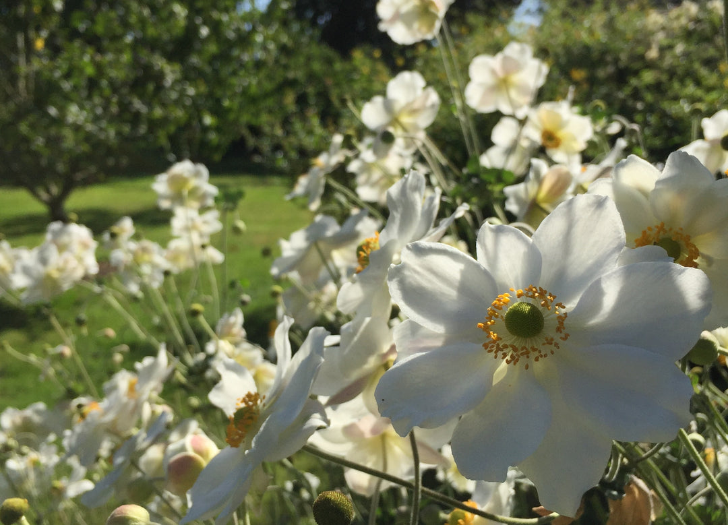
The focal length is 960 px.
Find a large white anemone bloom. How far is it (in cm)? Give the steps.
Pixel: (544, 346)
Edges: (383, 376), (701, 323)
Apparent span = √((701 - 383)² + (376 - 323)²) = 322 px
Physical span ≈ 7.2 cm
Distance from the camera = focal length × physical span / apparent span = 960 × 7.2 / 322 = 21.5 cm
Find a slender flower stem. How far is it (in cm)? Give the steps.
Pixel: (428, 490)
Edges: (301, 449), (551, 521)
Apparent span = √((551 - 301)² + (521 - 449)²) = 260 px
Physical span ≈ 6.2 cm
Distance from the camera = focal length × physical span / apparent span = 960 × 6.2 / 260 = 22.9 cm
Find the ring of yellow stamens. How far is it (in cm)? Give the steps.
Pixel: (524, 325)
Edges: (482, 344), (565, 309)
Apparent span = √((565 - 482)² + (344 - 309)²) = 90 px
Physical span ≈ 2.1 cm
Distance from the camera = focal length × physical span / apparent span = 960 × 2.1 / 90 = 22.4 cm
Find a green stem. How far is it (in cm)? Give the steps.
Pixel: (73, 352)
Edges: (48, 309), (98, 397)
Apparent span = √((98 - 48)² + (397 - 309)²) = 101 px
Physical span ≈ 5.5 cm
Distance from the camera = focal length × physical span / apparent span = 960 × 5.5 / 101 = 52.3 cm
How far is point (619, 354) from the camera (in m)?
0.21
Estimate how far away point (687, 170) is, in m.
0.23
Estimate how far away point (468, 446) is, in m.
0.21
